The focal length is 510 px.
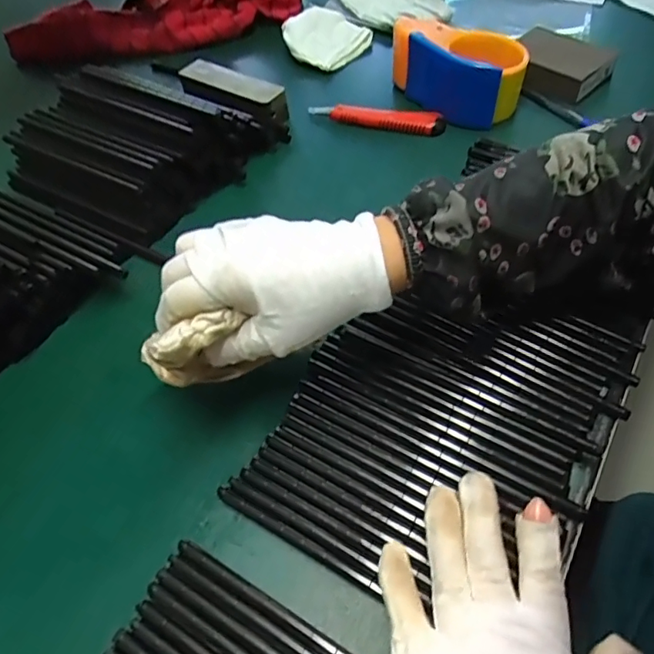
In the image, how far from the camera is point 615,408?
29.5cm

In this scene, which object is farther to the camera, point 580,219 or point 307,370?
point 307,370

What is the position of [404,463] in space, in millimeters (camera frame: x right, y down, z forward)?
(46, 79, 294)

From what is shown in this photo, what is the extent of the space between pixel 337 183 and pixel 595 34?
0.386m

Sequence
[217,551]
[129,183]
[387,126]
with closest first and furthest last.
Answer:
[217,551]
[129,183]
[387,126]

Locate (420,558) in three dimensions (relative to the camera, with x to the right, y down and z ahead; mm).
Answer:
(49, 120, 261)

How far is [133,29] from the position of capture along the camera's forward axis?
0.664 metres

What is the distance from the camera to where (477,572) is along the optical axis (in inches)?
9.33

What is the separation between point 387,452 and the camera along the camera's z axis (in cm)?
30.0

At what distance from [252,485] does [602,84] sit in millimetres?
528

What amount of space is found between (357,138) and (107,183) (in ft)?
0.761

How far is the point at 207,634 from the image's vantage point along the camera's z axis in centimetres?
25.7

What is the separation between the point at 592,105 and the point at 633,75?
0.056 meters

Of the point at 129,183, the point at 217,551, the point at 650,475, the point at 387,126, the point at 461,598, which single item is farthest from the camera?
the point at 650,475

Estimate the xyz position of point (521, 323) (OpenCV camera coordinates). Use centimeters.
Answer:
(13.2, -0.2, 33.8)

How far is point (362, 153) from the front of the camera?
1.666ft

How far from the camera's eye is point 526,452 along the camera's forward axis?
0.940 ft

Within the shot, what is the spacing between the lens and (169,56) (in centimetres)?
65.3

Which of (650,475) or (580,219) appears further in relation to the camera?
(650,475)

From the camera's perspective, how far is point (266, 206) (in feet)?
1.653

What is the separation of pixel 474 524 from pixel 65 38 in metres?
0.728

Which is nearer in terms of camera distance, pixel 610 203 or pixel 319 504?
pixel 610 203

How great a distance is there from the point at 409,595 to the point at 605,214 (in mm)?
211
